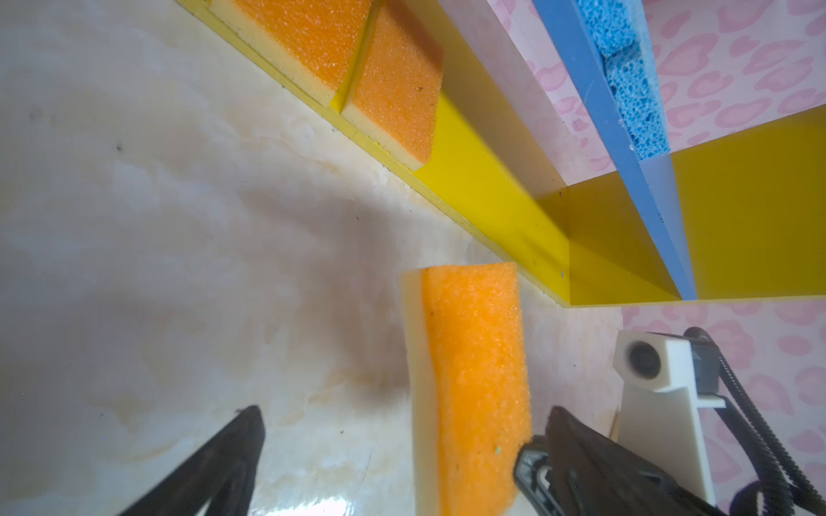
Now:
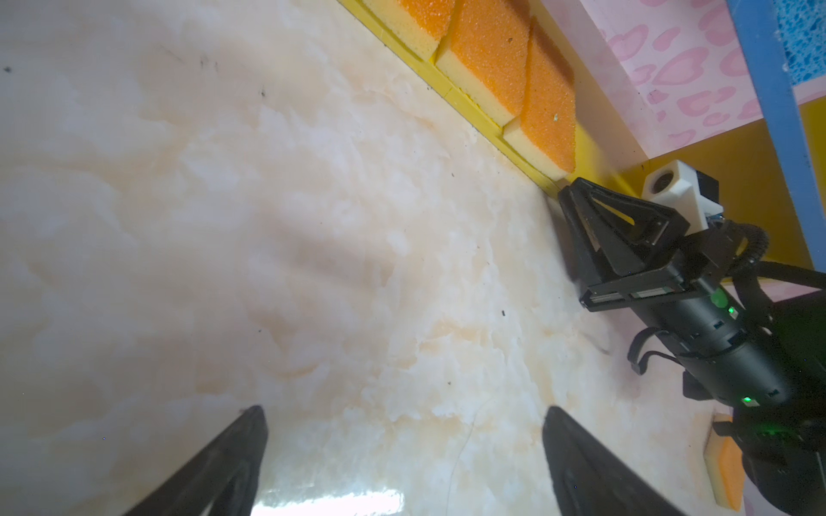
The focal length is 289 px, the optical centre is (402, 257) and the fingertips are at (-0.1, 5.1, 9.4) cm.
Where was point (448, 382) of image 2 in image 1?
[340, 431]
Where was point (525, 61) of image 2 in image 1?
[435, 109]
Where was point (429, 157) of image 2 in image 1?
[331, 201]
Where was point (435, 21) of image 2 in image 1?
[329, 71]
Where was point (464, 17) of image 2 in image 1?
[368, 71]
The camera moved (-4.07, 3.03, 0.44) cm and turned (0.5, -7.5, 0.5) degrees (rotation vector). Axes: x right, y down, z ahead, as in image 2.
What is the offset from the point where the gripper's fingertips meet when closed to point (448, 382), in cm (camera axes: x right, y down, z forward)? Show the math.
In image 1: (340, 431)
Lens distortion: small
Without the rotation = (340, 431) rotated by (-0.5, 7.5, -0.5) degrees = (380, 432)
Shift in x = 380 - 448 = -68 px
Pixels from centre = 380 - 402 = -22 px
Depth = (focal length * move right - pixels from centre * move ahead) / shift = (289 * (-4.07) - (-22) * 0.44) / (-68) = (-1176.23 - (-9.68)) / (-68) = -1166.55 / (-68) = 17.2 cm
Right of the camera ≈ 2.7 cm
Down from the camera ≈ 6.9 cm
From the fingertips = (right, down, depth) - fingertips = (2.7, 6.9, 17.2) - (-0.1, 5.1, 9.4) = (2.8, 1.8, 7.8) cm
Would closing now pinch that exact spot? no
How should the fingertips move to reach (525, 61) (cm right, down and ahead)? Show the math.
In image 1: (435, 109)
Lens distortion: small
Without the rotation = (435, 109) rotated by (-0.5, 7.5, -0.5) degrees = (473, 108)
Shift in x = 473 - 525 = -52 px
Pixels from centre = 473 - 402 = 71 px
Depth = (focal length * move right - pixels from centre * move ahead) / shift = (289 * (-4.07) - 71 * 0.44) / (-52) = (-1176.23 - 31.24) / (-52) = -1207.47 / (-52) = 23.2 cm
Right of the camera ≈ 9.9 cm
Down from the camera ≈ -14.7 cm
From the fingertips = (right, down, depth) - fingertips = (9.9, -14.7, 23.2) - (-0.1, 5.1, 9.4) = (10.0, -19.8, 13.8) cm
Would closing now pinch that exact spot? no
